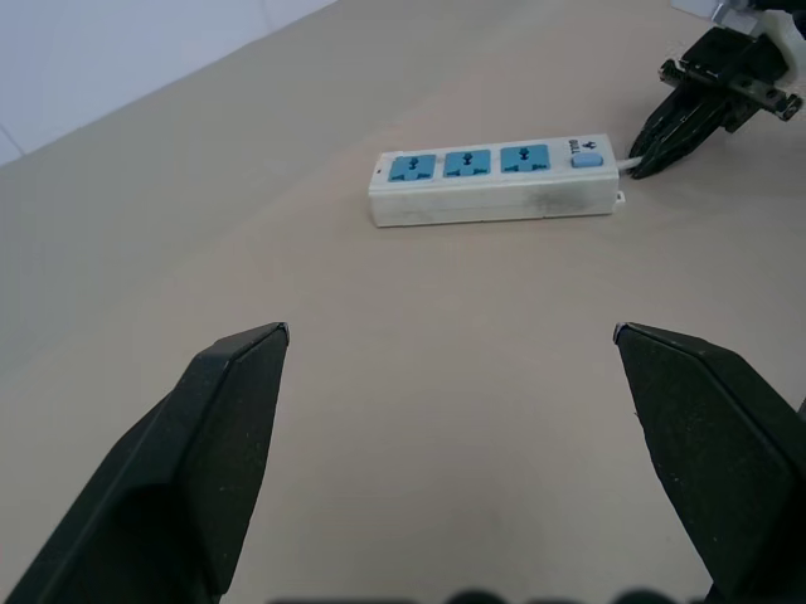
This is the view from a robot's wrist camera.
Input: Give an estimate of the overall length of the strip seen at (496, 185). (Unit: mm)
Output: 170 millimeters
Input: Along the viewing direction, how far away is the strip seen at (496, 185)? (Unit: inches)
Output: 13.4 inches
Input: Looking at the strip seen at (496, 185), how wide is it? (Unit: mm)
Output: 59 millimeters
